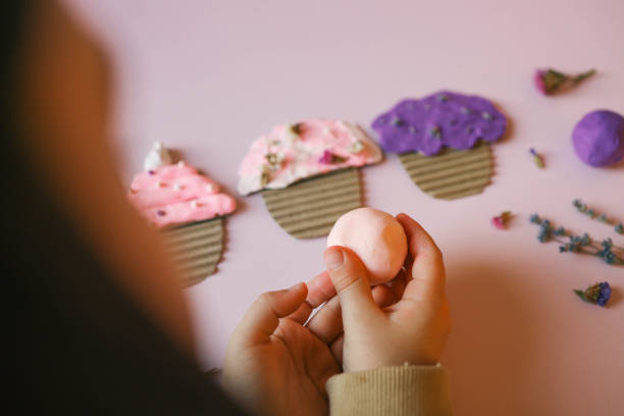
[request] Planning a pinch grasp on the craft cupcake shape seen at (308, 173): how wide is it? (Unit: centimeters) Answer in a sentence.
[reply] To fit around the craft cupcake shape seen at (308, 173), the fingers should spread 8.3 cm.
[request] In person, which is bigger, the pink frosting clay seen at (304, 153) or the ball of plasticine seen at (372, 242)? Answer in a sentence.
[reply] Size-wise, of the pink frosting clay seen at (304, 153) and the ball of plasticine seen at (372, 242), the bigger one is the pink frosting clay.
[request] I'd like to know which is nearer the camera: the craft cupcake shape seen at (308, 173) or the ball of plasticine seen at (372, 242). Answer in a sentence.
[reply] Between the ball of plasticine seen at (372, 242) and the craft cupcake shape seen at (308, 173), the nearer to the camera turns out to be the ball of plasticine.
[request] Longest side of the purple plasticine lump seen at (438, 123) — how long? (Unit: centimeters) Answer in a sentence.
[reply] At its longest, the purple plasticine lump seen at (438, 123) measures roughly 8.0 cm.
